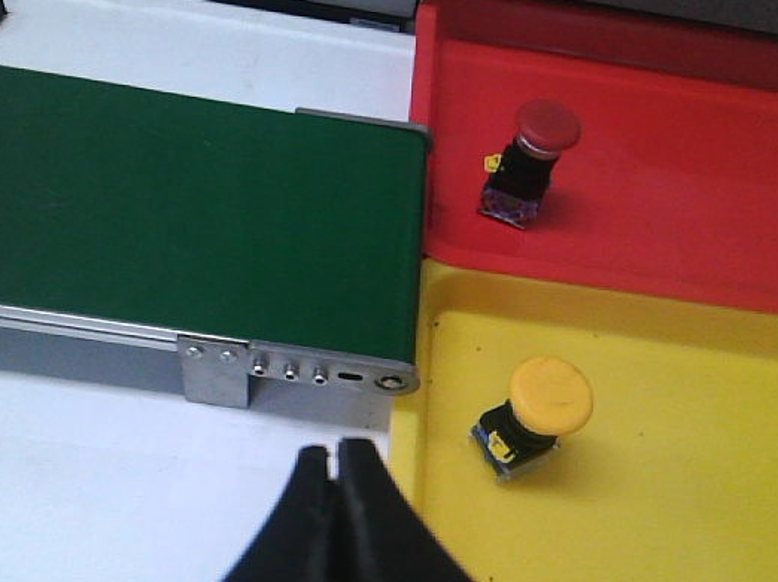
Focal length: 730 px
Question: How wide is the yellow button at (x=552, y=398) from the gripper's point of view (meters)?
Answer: 0.036m

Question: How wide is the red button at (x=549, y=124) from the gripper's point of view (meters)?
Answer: 0.036m

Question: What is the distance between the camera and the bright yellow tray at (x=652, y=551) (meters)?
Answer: 0.369m or so.

